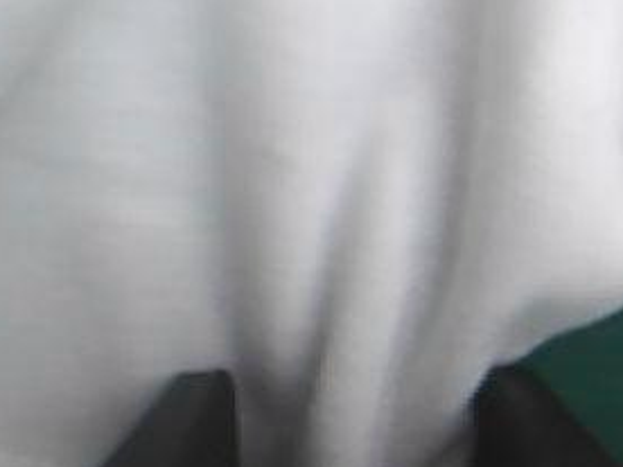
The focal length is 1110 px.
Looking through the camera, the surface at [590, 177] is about 4.0 inches away.
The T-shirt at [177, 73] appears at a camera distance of 4.1 inches.
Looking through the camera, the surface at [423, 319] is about 4.4 inches away.
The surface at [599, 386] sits 4.4 inches from the camera.
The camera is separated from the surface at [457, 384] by 4.4 inches.
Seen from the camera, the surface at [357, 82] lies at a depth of 4.1 inches.
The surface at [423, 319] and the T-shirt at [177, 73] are 1.4 inches apart.
